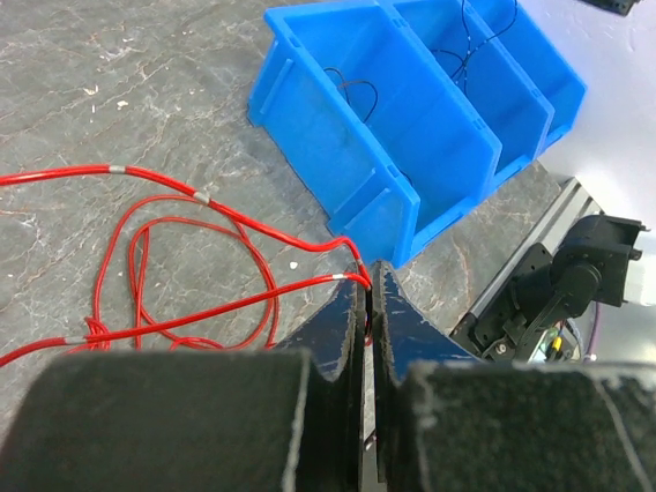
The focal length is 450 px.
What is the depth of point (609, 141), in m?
0.69
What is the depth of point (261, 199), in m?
0.42
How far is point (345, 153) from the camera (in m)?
0.39
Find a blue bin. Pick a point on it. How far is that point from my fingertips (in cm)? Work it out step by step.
Where the fingertips would meet: pixel (369, 275), depth: about 14.9 cm
Blue bin: pixel (442, 128), depth: about 47.3 cm
Forward = object depth - fingertip depth = 47.3 - 14.9 = 32.4 cm
Right of the fingertips: about 7.1 cm
Down from the fingertips: about -11.0 cm
Distance = sqrt(forward^2 + right^2 + down^2) = sqrt(32.4^2 + 7.1^2 + (-11.0)^2) = 34.9 cm
